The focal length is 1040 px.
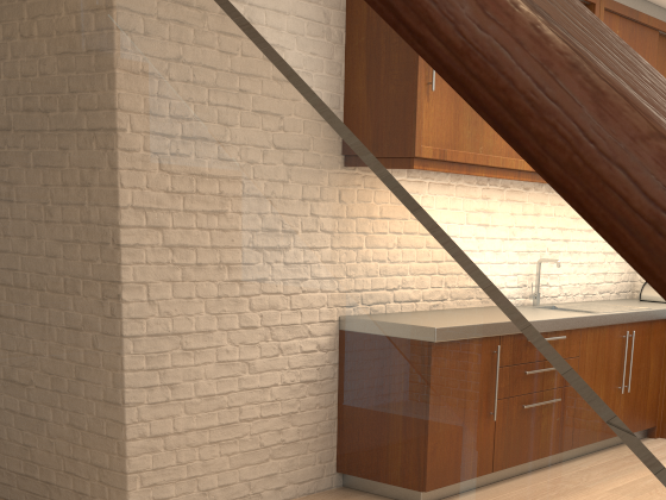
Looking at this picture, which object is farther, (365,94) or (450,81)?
(365,94)

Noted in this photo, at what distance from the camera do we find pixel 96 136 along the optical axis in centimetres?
62

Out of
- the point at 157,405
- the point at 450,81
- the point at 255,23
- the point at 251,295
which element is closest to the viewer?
the point at 450,81

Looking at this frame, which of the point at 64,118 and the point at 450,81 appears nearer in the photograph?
the point at 450,81

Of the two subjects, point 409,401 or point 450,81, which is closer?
point 450,81

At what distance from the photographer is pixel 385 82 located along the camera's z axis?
5.19 metres

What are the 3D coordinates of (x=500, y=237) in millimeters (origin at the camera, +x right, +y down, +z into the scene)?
(1026, -79, 6466)

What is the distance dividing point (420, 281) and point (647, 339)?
21.8 ft

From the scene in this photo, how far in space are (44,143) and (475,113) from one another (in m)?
4.94

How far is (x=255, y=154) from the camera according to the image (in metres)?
0.53

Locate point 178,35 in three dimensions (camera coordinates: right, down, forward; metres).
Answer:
(-0.08, -0.10, 0.57)

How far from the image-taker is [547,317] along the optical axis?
19.3ft

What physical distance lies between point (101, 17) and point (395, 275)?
24cm

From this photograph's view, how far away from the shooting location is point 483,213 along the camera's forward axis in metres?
6.32

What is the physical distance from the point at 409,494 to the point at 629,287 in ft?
25.2

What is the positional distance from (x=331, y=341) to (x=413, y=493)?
8 cm

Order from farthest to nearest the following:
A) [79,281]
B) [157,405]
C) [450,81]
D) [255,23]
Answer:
[255,23] > [79,281] > [157,405] > [450,81]

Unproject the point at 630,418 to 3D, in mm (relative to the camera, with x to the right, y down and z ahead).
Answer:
(1971, 1085, 6682)

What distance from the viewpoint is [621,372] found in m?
6.52

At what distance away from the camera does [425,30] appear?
40cm

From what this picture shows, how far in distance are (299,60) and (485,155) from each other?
1.07 metres

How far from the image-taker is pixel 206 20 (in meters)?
0.56

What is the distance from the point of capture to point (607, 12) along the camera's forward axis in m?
6.41
